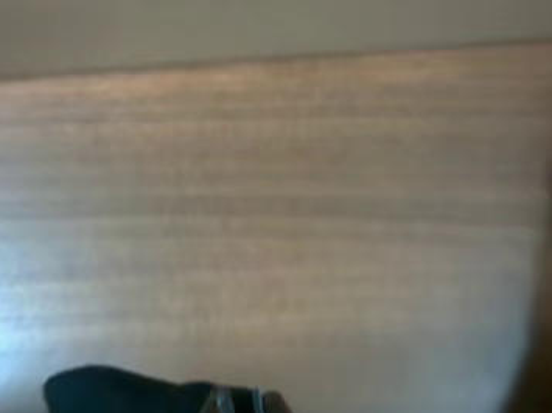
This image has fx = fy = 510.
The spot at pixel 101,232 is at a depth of 12.3 in.
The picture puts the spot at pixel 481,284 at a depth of 12.4 in.
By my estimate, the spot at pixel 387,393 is 11.7 in from the camera.
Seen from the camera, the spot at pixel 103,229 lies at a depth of 12.4 in.
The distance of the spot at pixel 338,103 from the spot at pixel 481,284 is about 5.8 in.
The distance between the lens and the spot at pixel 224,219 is 12.5 in.
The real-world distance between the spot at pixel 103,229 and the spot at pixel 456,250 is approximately 8.7 in.
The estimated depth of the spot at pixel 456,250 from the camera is 12.5 in.
